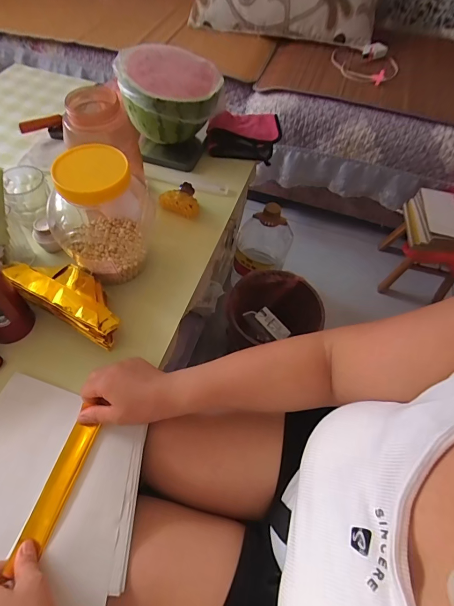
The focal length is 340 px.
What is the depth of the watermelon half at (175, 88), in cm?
67.1
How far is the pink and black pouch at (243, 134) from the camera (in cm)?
75.5
